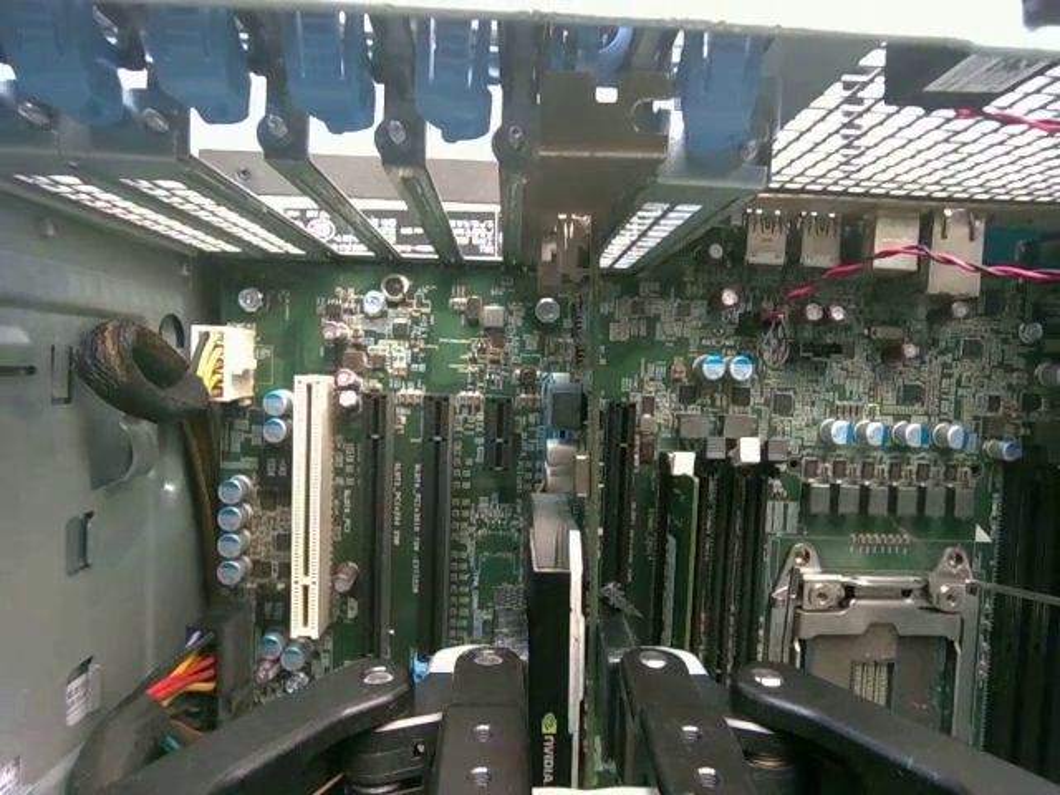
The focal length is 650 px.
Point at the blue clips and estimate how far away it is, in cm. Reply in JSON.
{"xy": [330, 65], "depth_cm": 9.7}
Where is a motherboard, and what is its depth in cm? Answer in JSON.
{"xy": [828, 365], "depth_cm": 22.6}
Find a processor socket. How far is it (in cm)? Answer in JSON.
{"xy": [870, 623], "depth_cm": 22.6}
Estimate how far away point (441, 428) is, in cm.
22.0
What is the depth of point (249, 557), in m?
0.22
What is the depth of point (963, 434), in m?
0.22
